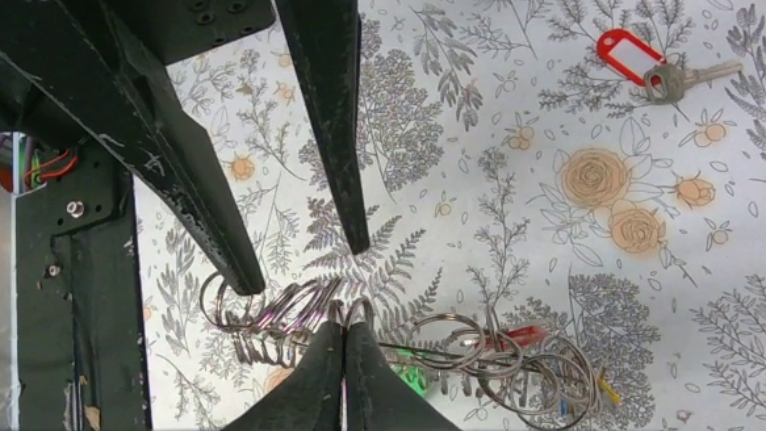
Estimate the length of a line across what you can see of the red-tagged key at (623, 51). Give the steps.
Real size: about 3.8 cm
Edges: (602, 35), (649, 70)
Apparent size = sqrt((649 - 602)^2 + (70 - 35)^2) = 59 px
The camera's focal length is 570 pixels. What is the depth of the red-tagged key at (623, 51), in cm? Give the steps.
Distance from the camera = focal length * real size / apparent size = 570 * 3.8 / 59 = 36.7 cm
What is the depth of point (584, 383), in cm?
32.6
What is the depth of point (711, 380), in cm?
30.6
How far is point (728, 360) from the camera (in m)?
0.305
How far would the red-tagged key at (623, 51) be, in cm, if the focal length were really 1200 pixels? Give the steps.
Distance from the camera = focal length * real size / apparent size = 1200 * 3.8 / 59 = 77.3 cm
